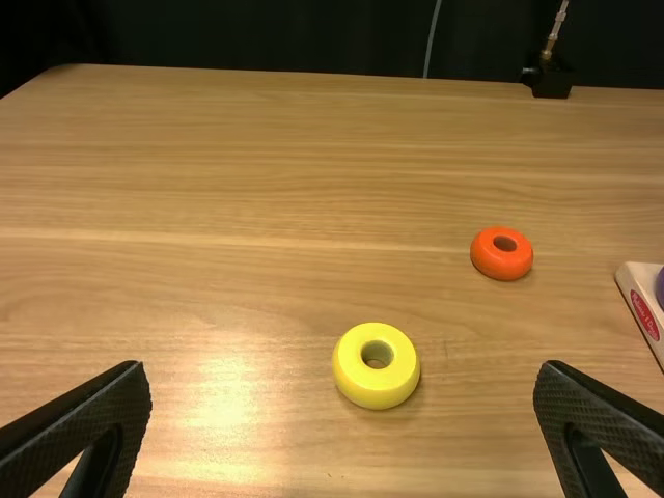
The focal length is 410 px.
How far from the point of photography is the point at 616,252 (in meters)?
0.316

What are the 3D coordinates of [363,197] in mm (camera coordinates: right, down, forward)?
(25, -43, 359)

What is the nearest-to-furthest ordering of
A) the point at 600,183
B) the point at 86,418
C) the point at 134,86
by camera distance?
1. the point at 86,418
2. the point at 600,183
3. the point at 134,86

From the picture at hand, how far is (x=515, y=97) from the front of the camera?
1.746 feet

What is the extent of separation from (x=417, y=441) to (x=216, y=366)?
0.118m

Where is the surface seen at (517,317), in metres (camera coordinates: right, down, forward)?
(0.119, 0.047, 0.266)

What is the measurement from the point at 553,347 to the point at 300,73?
1.587 ft

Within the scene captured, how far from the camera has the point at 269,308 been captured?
10.49 inches

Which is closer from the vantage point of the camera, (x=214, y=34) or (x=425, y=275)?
(x=425, y=275)

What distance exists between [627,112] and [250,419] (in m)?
0.574

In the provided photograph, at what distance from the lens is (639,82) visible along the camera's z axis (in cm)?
58.5

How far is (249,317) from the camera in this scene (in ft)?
0.854

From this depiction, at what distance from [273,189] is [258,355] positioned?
0.558ft

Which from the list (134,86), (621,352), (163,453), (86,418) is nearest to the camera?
(86,418)

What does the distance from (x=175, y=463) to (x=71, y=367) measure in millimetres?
89

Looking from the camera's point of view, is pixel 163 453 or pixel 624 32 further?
pixel 624 32

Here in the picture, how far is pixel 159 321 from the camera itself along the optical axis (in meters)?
0.256

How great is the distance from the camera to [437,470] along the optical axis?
196mm

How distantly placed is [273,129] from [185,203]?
15.1cm

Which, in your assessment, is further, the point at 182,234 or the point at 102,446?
the point at 182,234

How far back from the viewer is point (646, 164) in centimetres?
41.8

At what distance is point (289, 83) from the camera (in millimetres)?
543

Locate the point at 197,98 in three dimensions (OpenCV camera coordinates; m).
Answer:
(-0.171, -0.185, 0.501)
